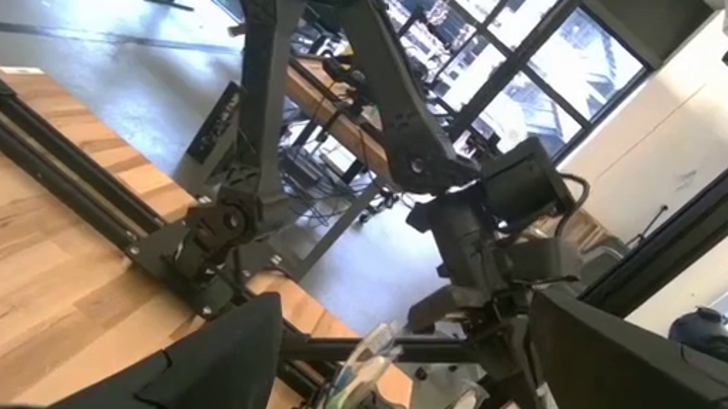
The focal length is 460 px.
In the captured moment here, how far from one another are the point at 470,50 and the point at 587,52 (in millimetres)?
1052

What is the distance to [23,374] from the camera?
372 millimetres

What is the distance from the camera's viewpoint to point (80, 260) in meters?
0.497

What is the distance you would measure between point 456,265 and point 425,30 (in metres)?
3.387

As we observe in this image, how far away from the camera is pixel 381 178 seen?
1.755 m

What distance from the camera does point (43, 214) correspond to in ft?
1.680

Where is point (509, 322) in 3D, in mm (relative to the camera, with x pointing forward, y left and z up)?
(367, -118, -96)

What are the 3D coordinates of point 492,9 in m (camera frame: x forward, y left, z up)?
(3.414, -0.939, 1.424)

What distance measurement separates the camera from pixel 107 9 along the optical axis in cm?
325.2

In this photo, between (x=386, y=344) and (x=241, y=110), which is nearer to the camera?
(x=386, y=344)

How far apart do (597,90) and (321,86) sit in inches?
114.89

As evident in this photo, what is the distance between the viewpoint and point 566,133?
3852 millimetres

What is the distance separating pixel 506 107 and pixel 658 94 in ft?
3.893

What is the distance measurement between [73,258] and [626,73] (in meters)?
4.180

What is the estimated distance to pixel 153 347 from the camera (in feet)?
1.545

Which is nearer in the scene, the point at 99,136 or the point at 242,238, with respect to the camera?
the point at 242,238

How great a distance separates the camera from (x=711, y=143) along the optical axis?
11.810ft

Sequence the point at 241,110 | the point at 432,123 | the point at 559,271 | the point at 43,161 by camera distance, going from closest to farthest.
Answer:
the point at 559,271, the point at 432,123, the point at 241,110, the point at 43,161

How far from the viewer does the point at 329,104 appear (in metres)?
1.711

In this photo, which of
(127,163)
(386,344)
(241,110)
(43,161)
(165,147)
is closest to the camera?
(386,344)

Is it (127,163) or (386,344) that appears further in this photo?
(127,163)

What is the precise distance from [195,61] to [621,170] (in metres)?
3.542

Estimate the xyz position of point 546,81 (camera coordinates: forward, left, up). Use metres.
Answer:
(3.790, -1.494, 1.000)
